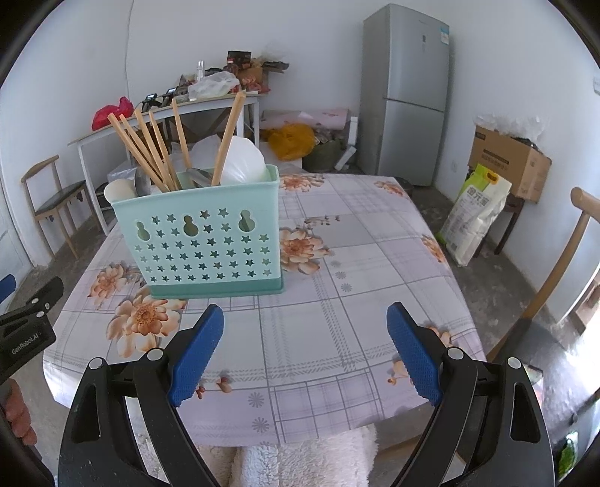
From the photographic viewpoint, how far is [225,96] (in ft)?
2.523

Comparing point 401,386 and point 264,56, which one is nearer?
point 401,386

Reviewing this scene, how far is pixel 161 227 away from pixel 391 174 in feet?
6.105

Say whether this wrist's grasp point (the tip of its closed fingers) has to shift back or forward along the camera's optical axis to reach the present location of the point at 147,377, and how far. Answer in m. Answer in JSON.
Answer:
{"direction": "back", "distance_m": 0.077}

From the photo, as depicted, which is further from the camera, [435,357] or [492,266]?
[492,266]

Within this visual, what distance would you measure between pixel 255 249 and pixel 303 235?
15.4 centimetres

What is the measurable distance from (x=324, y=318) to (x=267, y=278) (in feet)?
0.263

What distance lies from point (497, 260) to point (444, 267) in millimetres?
1263

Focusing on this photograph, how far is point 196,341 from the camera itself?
79 mm

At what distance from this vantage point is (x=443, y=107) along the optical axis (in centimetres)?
138.3

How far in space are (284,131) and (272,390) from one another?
1750 mm

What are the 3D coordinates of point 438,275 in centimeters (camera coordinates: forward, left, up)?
(30.5, -19.7, -4.4)

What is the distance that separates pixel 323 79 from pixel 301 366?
224.3 centimetres

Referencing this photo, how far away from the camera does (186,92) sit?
101.4 cm

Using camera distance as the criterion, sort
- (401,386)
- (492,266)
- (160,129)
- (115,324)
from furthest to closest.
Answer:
1. (160,129)
2. (492,266)
3. (115,324)
4. (401,386)

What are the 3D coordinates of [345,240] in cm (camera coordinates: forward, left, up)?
(37.3, -6.3, 1.0)

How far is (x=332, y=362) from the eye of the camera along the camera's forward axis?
204mm

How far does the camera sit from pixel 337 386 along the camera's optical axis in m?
0.182

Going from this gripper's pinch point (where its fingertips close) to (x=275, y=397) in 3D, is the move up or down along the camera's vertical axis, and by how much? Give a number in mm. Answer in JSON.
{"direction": "down", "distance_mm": 98}

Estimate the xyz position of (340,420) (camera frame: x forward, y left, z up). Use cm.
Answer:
(15.7, -2.9, -15.2)

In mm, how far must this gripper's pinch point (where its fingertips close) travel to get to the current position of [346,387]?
113

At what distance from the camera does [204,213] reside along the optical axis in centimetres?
20.0

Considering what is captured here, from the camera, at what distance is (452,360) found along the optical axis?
0.062m

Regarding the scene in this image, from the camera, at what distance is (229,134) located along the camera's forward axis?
14.8cm

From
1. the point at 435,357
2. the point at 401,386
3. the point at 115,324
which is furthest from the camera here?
the point at 115,324

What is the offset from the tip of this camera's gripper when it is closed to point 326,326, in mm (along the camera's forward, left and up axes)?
(110, -20, -51)

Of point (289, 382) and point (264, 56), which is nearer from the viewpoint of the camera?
point (289, 382)
